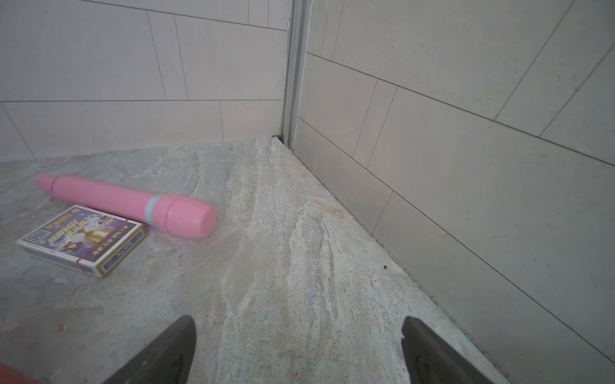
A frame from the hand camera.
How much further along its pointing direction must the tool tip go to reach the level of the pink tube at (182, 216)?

~14.3 cm

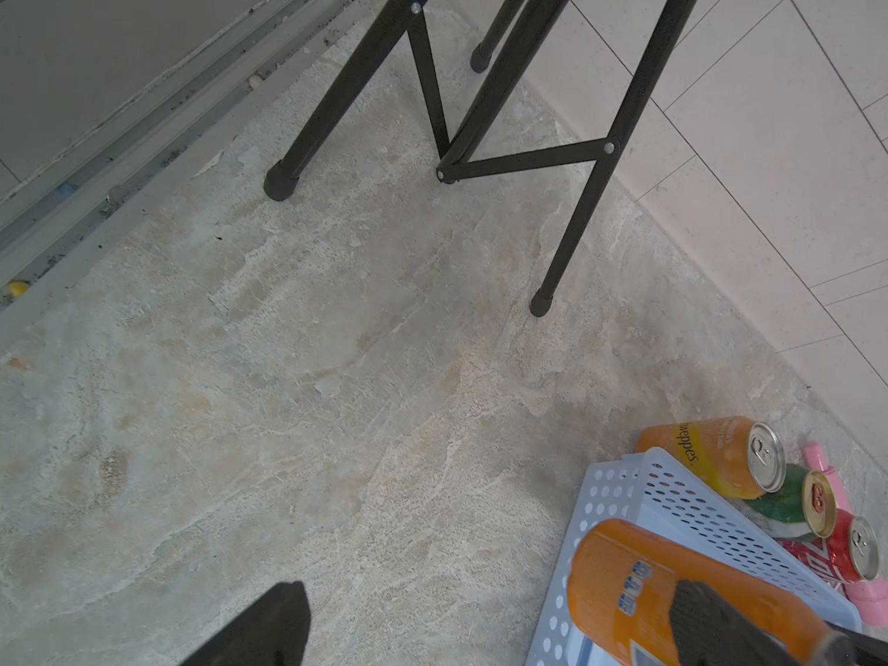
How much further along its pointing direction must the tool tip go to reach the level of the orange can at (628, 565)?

~7.1 cm

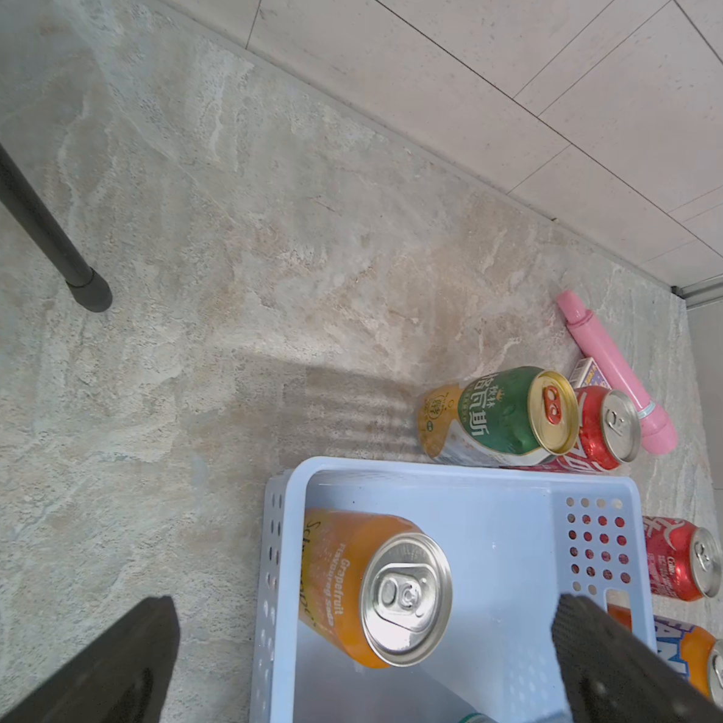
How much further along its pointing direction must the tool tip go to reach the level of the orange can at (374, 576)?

~6.2 cm

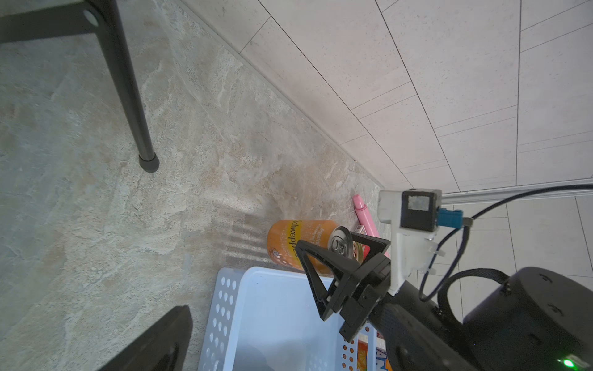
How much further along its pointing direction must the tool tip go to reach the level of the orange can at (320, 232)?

~14.1 cm

